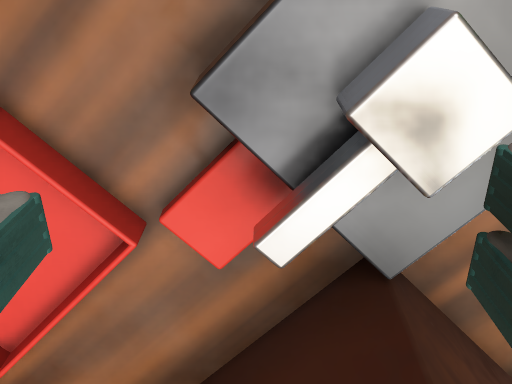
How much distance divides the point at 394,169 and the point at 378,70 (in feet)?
0.11

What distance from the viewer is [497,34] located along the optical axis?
16.2 centimetres

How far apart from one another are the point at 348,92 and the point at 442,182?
0.144 feet

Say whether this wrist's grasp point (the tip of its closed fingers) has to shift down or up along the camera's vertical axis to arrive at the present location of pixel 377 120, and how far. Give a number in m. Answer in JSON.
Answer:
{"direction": "up", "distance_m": 0.030}

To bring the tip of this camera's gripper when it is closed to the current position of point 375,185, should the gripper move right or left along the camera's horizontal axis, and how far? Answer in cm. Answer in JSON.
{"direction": "right", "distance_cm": 4.0}

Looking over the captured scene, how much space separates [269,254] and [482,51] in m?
0.10

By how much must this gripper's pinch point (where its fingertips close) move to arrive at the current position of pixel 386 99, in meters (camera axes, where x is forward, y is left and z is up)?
(0.015, -0.039, 0.037)

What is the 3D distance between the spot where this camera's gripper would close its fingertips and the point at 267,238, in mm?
43

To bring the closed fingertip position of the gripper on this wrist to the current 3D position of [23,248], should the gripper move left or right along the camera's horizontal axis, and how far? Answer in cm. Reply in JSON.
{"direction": "left", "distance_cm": 6.0}

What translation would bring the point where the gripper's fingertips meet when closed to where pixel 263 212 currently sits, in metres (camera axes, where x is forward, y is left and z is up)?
(0.083, -0.002, -0.002)

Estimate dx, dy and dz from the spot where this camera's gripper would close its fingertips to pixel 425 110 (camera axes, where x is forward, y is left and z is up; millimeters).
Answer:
(16, -52, 33)

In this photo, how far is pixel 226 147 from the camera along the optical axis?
210 millimetres

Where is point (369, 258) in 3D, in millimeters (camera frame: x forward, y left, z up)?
(202, -49, -29)

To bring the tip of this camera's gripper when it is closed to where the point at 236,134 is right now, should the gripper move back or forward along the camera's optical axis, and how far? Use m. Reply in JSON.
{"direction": "forward", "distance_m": 0.049}

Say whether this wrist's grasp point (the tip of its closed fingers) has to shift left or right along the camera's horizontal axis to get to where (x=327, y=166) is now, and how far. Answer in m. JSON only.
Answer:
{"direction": "right", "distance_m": 0.024}

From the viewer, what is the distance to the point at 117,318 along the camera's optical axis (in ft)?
0.84

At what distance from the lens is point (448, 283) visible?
0.800 feet

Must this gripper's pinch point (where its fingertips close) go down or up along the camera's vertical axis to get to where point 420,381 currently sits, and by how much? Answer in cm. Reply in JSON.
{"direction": "down", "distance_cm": 5.8}

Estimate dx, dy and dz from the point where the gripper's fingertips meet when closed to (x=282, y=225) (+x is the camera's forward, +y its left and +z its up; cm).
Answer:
(3.9, -0.8, -0.5)

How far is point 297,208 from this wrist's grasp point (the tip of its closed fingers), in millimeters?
39
